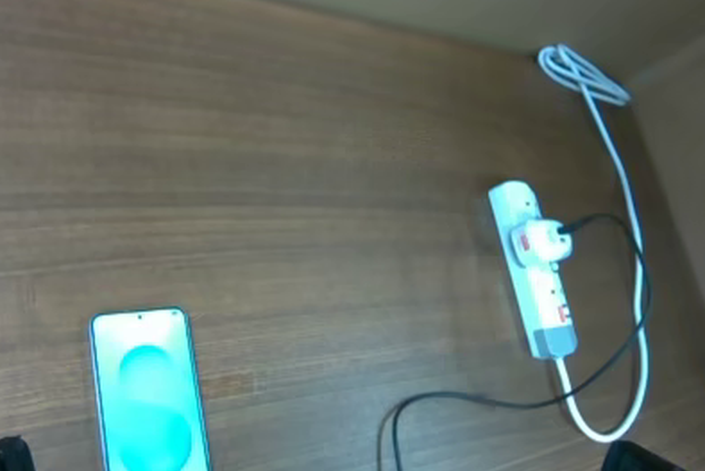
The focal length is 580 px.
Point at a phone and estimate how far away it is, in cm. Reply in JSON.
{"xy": [151, 416], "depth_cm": 40.6}
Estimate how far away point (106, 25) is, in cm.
49.0
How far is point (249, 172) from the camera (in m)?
0.520
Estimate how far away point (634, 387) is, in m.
0.720
